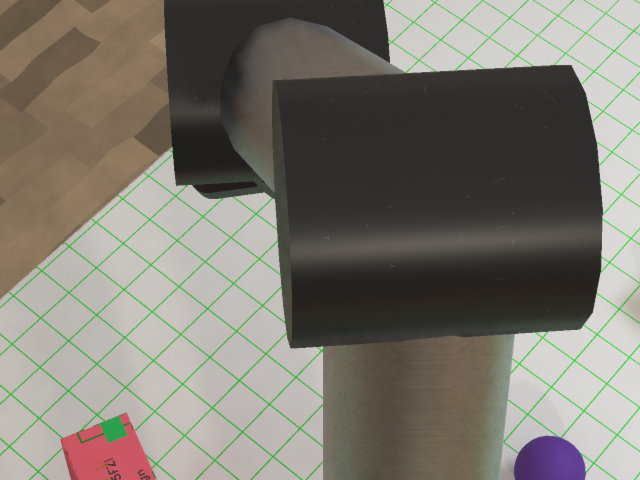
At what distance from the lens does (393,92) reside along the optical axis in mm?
473

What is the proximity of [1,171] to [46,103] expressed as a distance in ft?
0.405

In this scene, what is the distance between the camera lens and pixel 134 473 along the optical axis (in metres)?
0.779

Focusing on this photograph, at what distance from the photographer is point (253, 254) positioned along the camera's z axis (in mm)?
1046

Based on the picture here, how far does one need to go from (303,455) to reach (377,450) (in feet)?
1.455

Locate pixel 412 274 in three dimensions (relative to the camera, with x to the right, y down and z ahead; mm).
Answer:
(27, 10, 461)

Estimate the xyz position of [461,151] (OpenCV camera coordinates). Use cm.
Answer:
(4.1, -2.6, 45.9)

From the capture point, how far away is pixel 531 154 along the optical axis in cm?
46.0

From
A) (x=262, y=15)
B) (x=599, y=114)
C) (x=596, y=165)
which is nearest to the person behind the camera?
(x=596, y=165)

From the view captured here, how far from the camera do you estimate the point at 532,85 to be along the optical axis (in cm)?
47.6

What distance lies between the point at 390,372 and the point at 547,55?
679 millimetres

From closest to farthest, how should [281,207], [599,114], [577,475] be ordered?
[281,207] → [577,475] → [599,114]

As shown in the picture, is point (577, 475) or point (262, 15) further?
point (577, 475)

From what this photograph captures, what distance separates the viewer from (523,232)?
46.0cm

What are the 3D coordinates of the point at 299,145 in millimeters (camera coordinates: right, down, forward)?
(-6, -28, 458)

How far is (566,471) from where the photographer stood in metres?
0.924

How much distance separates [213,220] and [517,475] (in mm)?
273

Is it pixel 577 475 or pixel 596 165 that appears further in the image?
pixel 577 475

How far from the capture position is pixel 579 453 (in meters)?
0.938

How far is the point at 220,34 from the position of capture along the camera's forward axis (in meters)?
0.649

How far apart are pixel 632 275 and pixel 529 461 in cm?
17.8

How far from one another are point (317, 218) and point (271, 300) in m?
0.577
